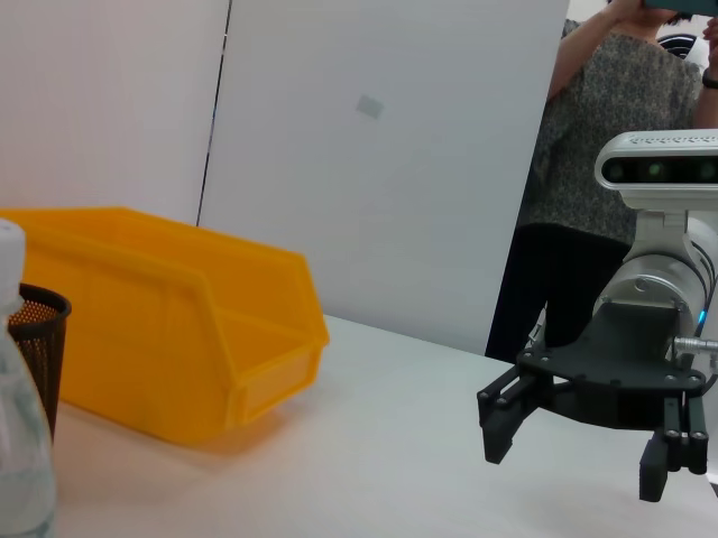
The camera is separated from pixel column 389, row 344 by 77.8 cm.
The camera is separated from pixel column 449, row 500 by 44.9 cm.
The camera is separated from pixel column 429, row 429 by 55.8 cm.
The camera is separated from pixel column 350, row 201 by 85.8 cm.
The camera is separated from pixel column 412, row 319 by 85.5 cm.
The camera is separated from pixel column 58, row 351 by 34.9 cm.
